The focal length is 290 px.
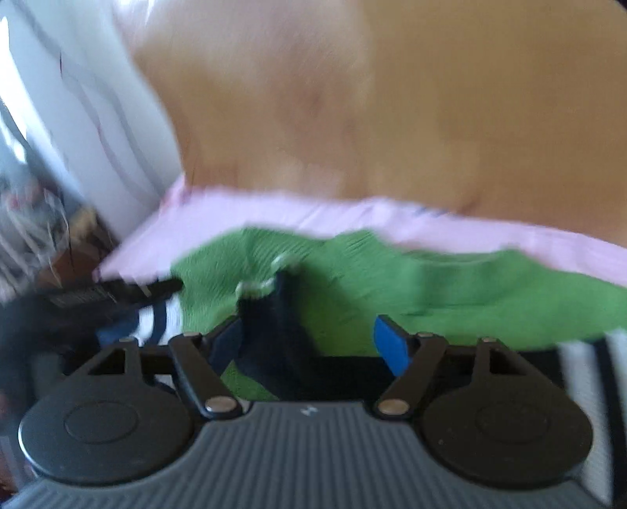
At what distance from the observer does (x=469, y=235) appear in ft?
0.598

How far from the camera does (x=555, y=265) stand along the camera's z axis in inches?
5.42

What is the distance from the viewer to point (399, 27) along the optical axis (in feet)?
0.578

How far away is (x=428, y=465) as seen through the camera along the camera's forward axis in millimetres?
39

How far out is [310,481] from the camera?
0.124 ft

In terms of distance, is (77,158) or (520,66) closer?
(520,66)

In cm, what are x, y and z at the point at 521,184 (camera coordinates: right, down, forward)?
(19.6, -6.2, 20.4)

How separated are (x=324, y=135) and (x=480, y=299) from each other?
0.238 metres

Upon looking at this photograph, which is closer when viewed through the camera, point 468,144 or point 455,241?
point 455,241

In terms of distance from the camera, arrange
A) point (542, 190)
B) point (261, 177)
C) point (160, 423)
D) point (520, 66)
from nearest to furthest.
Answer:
point (160, 423) → point (520, 66) → point (542, 190) → point (261, 177)

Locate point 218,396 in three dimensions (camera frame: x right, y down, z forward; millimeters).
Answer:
(-20, 33, 60)

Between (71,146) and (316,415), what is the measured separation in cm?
65.4

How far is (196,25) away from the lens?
0.264 m

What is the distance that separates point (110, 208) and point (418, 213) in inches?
23.60

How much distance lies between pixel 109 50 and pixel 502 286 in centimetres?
68.5

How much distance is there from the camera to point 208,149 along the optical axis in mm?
434

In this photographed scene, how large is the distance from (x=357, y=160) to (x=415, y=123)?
0.084m

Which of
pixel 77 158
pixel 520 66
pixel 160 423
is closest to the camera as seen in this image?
pixel 160 423

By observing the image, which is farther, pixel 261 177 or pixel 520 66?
pixel 261 177

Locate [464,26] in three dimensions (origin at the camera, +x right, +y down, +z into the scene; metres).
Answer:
(0.121, -0.171, 0.145)

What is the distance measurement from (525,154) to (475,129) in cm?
5.0

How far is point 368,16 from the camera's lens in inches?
7.14

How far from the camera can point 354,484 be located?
3.7 cm
